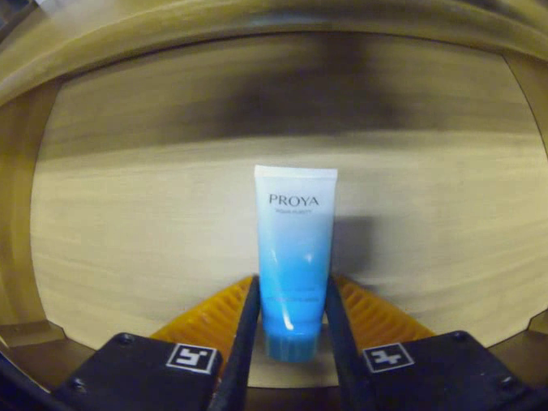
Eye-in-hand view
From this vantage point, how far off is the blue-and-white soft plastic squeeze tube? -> The distance between the lens and the blue-and-white soft plastic squeeze tube is 10.6 cm.
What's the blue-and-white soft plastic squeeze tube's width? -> The physical width of the blue-and-white soft plastic squeeze tube comes out to 3.1 cm.
